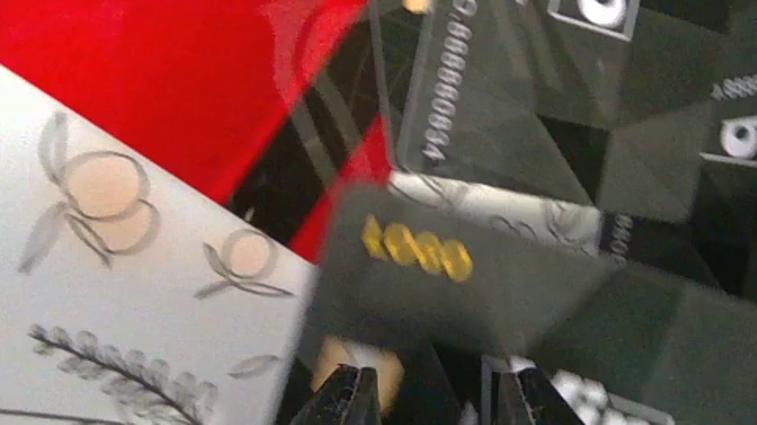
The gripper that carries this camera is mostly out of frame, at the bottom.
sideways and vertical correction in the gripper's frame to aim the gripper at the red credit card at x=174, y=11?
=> 34 millimetres left, 52 millimetres up.
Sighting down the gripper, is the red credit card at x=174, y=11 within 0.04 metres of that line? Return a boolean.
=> False
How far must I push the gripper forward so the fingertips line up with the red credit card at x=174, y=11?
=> Approx. 13 millimetres.
